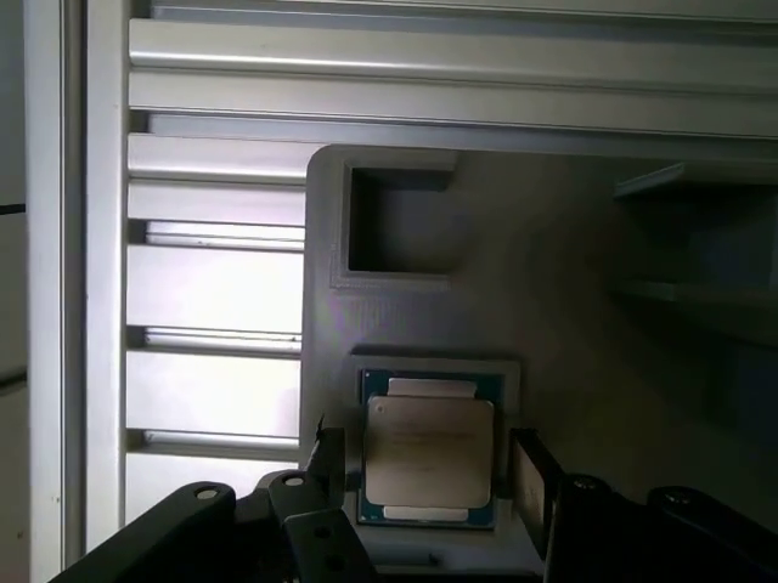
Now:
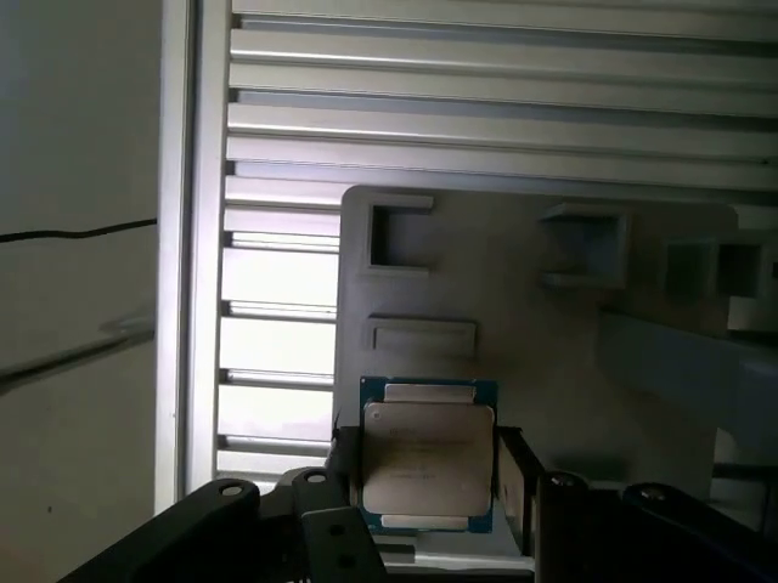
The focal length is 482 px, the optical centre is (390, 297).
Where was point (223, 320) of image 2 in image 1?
[129, 354]
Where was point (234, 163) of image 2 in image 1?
[142, 114]
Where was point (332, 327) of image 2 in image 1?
[296, 364]
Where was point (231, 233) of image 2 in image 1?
[143, 223]
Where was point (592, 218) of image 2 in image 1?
[723, 190]
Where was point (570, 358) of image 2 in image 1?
[664, 413]
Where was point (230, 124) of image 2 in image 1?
[134, 53]
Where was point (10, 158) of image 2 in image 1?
out of view
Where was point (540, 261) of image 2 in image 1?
[619, 263]
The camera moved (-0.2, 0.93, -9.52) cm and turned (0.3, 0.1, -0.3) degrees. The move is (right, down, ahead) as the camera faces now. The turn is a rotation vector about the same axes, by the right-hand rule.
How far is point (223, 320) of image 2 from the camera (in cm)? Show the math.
Match in image 1: (129, 354)
Lens distortion: small
Without the rotation = (129, 354) rotated by (-0.3, -0.1, 0.3) degrees = (127, 355)
Shift in x = 127 - 223 = -96 px
Pixels from centre = 127 - 390 = -263 px
Depth = (focal length * move right - pixels from centre * move ahead) / shift = (482 * (-0.2) - (-263) * (-9.52)) / (-96) = (-96.4 - 2503.76) / (-96) = -2600.16 / (-96) = 27.1 cm
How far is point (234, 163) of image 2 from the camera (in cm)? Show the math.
Match in image 1: (142, 114)
Lens distortion: small
Without the rotation = (142, 114) rotated by (-0.3, -0.1, 0.3) degrees = (142, 115)
Shift in x = 142 - 234 = -92 px
Pixels from centre = 142 - 390 = -248 px
Depth = (focal length * move right - pixels from centre * move ahead) / shift = (482 * (-0.2) - (-248) * (-9.52)) / (-92) = (-96.4 - 2360.96) / (-92) = -2457.36 / (-92) = 26.7 cm
